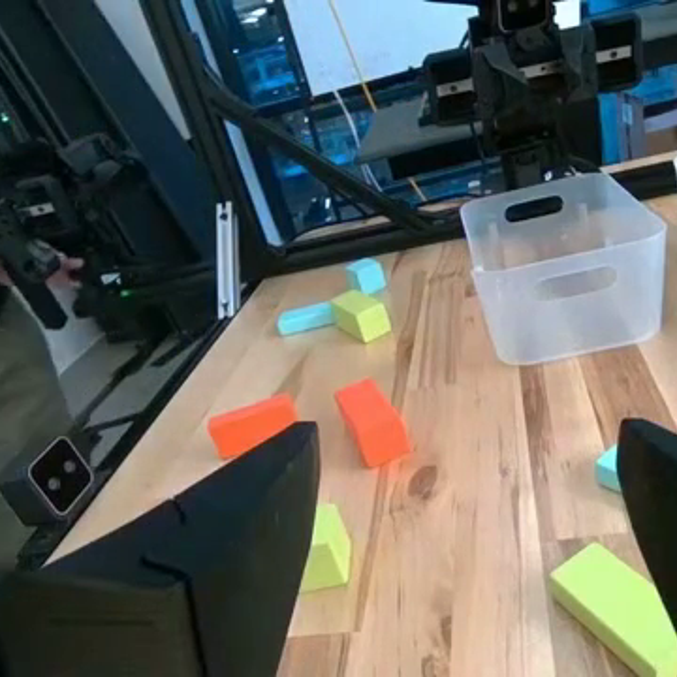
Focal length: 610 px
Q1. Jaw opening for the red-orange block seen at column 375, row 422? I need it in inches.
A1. around 1.3 in

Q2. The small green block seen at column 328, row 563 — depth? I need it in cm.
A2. around 31.2 cm

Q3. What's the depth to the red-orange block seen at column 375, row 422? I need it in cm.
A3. around 39.5 cm

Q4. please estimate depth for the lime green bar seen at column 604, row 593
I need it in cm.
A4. around 26.0 cm

